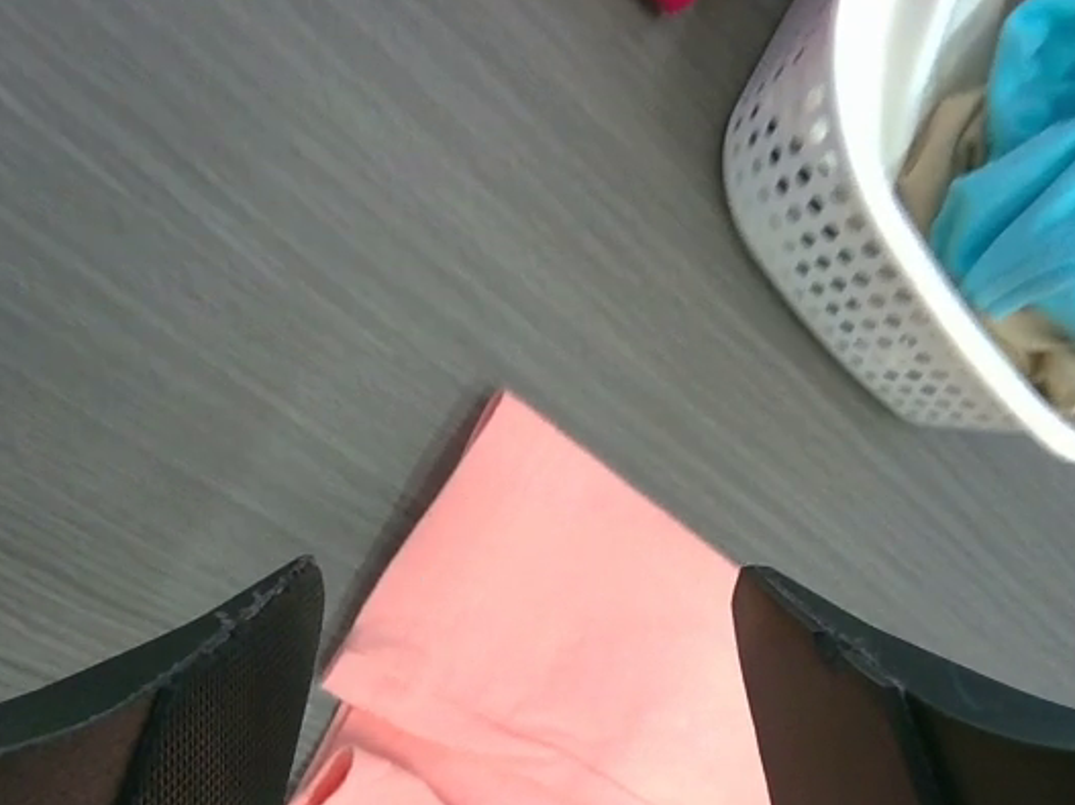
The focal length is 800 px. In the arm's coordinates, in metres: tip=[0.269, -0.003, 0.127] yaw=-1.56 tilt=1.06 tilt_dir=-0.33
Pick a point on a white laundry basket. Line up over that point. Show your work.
White laundry basket: at (857, 62)
Going straight down, the gripper lands at: (344, 570)
Error right in the image ≈ 0.138 m
Error up in the image ≈ 0.164 m
Image right, in the arm's axes = (cos(yaw), sin(yaw)) = (cos(-1.56), sin(-1.56)) = (0.011, -1.000)
Image up, in the arm's axes = (-sin(yaw), cos(yaw)) = (1.000, 0.011)
Move = error right × image right + error up × image up = 0.138 × (0.011, -1.000) + 0.164 × (1.000, 0.011) = (0.166, -0.136) m
New position = tip + move = (0.269, -0.003) + (0.166, -0.136) = (0.435, -0.139) m
Distance to move = √(0.166² + (-0.136)²) = 0.215 m
Lined up to begin with (within 0.02 m)? 0.215 ≥ 0.02, so no
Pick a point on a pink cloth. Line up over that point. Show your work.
Pink cloth: at (553, 799)
Going straight down, the gripper lands at: (344, 570)
Error right in the image ≈ 0.076 m
Error up in the image ≈ -0.083 m
Image right, in the arm's axes = (cos(yaw), sin(yaw)) = (cos(-1.56), sin(-1.56)) = (0.011, -1.000)
Image up, in the arm's axes = (-sin(yaw), cos(yaw)) = (1.000, 0.011)
Move = error right × image right + error up × image up = 0.076 × (0.011, -1.000) + (-0.083) × (1.000, 0.011) = (-0.082, -0.077) m
New position = tip + move = (0.269, -0.003) + (-0.082, -0.077) = (0.187, -0.080) m
Distance to move = √((-0.082)² + (-0.077)²) = 0.112 m
Lined up to begin with (within 0.02 m)? 0.112 ≥ 0.02, so no
